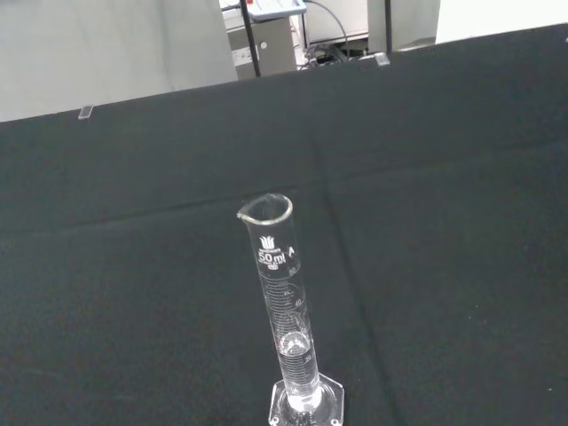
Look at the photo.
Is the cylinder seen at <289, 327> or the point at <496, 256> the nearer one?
The cylinder seen at <289, 327> is in front.
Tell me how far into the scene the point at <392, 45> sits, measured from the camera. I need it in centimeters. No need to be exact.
About 216 centimeters from the camera.
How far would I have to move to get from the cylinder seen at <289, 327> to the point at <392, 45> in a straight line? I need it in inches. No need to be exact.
Looks like 79 inches.
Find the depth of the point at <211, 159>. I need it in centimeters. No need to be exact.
It's about 73 centimeters away.
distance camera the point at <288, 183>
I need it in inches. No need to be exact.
26 inches.
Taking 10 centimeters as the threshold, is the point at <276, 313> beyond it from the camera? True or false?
True.
